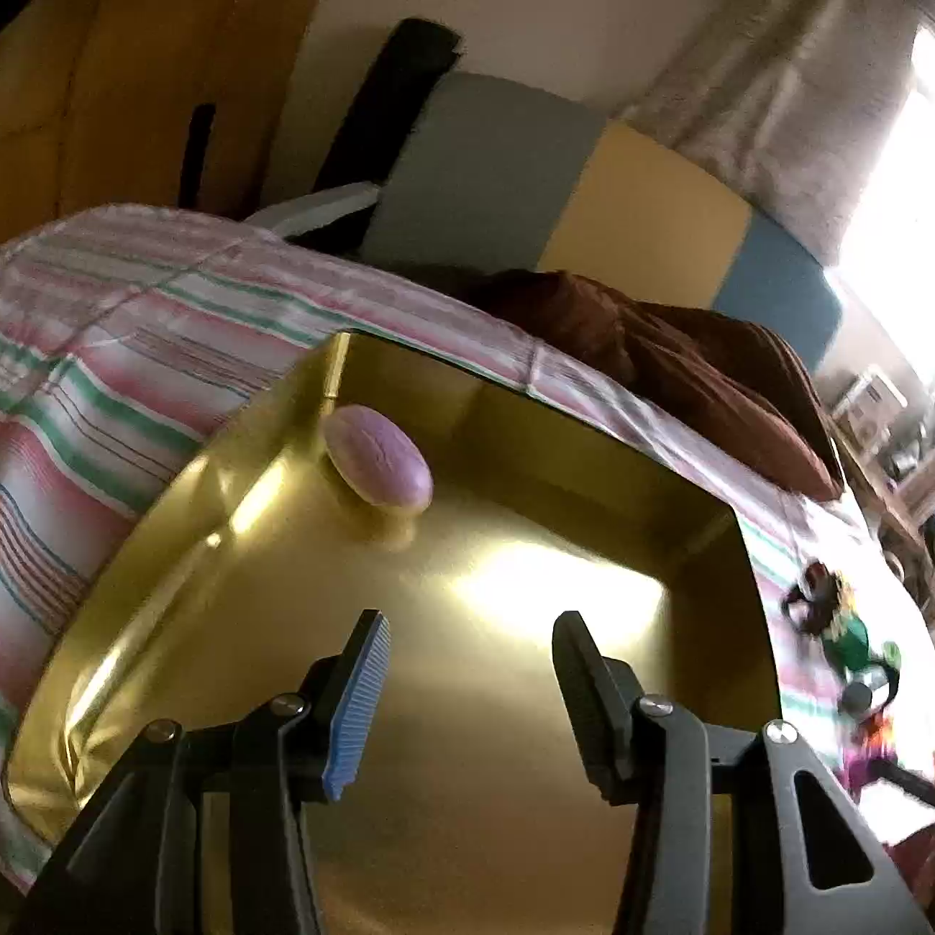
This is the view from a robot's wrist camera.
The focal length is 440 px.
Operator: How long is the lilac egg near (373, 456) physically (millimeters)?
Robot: About 70 mm.
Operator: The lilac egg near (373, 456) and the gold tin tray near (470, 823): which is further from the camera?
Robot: The lilac egg.
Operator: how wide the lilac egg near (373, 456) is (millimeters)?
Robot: About 37 mm.
